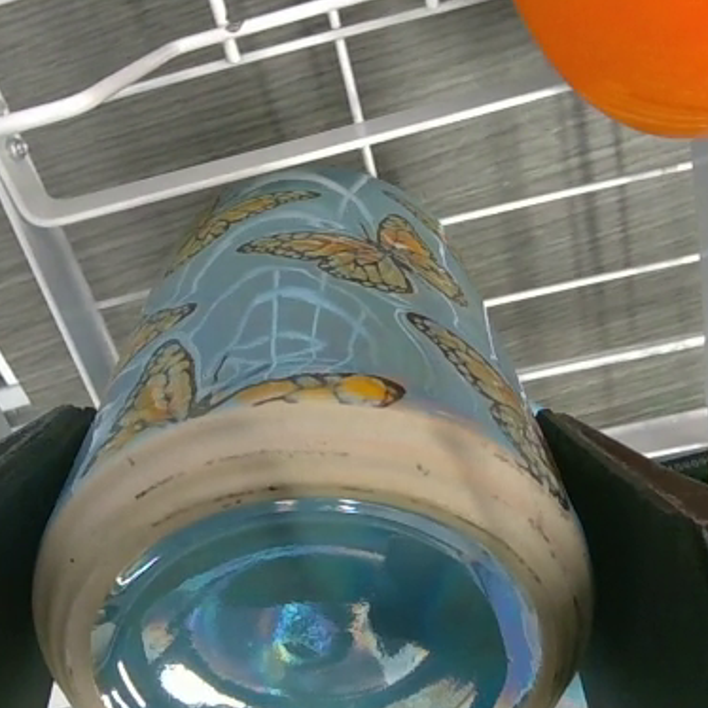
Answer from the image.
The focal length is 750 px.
Q1. How far do I shift left or right to line up with the orange bowl at (699, 4)? (Unit: mm)
A1. My estimate is 60 mm right.

Q2. If we only count the gripper's forward direction, how far is the orange bowl at (699, 4) from the fingertips? (Unit: mm)
A2. 29 mm along the approach axis.

